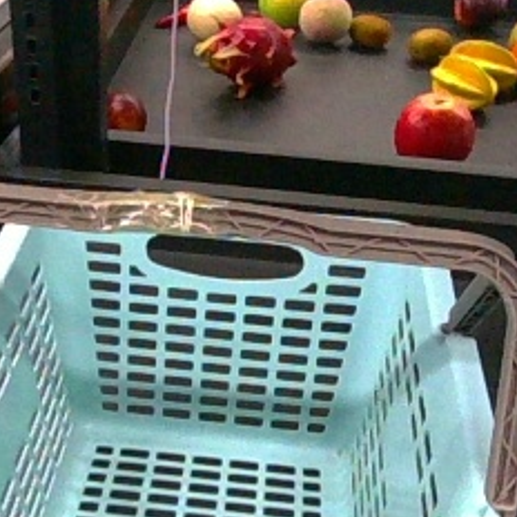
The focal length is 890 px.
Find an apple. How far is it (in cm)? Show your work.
Pixel: (435, 128)
Edges: (398, 121), (475, 130)
Apparent span = √((475 - 398)² + (130 - 121)²) = 78 px
True span ≈ 9.4 cm
Distance = focal length × true span / apparent span = 890 × 9.4 / 78 = 107.3 cm
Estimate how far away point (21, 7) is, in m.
0.83
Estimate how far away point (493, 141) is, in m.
1.20
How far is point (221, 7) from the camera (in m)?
1.37
